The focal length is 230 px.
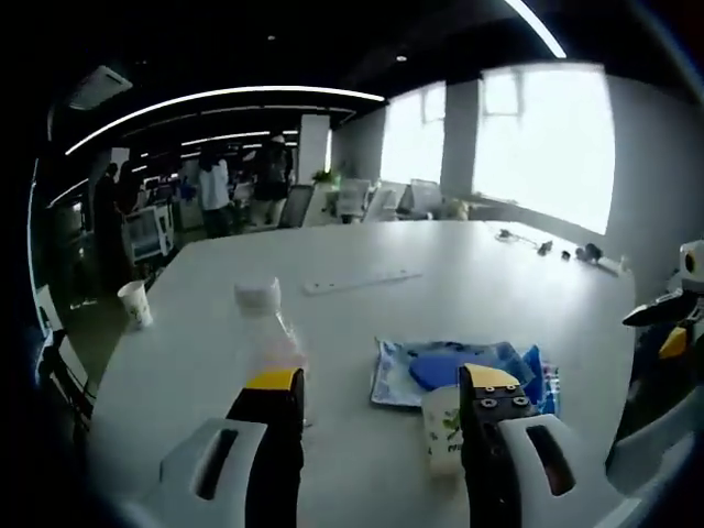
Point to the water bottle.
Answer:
(267,342)

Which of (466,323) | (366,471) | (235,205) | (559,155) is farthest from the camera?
(235,205)

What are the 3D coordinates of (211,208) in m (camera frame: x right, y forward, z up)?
(-1.779, 2.030, 0.683)

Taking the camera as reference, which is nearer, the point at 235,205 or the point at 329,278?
the point at 329,278

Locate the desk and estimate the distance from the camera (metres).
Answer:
(440, 275), 0.607 metres

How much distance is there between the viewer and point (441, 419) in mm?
172

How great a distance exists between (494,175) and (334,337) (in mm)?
2753

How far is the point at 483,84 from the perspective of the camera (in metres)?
2.033

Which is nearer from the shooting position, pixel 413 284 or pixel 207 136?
pixel 413 284

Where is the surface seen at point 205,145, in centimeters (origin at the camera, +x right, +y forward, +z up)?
(-196.1, 187.2, 144.9)

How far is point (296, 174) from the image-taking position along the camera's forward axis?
497.9 cm

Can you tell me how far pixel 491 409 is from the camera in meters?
0.063

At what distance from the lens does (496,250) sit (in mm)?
879

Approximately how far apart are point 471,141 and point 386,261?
8.835 feet

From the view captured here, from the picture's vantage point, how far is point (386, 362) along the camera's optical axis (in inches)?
11.65

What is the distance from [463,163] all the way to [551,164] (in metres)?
1.201

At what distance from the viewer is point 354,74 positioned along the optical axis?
114.36 inches

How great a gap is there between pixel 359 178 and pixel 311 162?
124.3 cm

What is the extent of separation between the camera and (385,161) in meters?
4.204
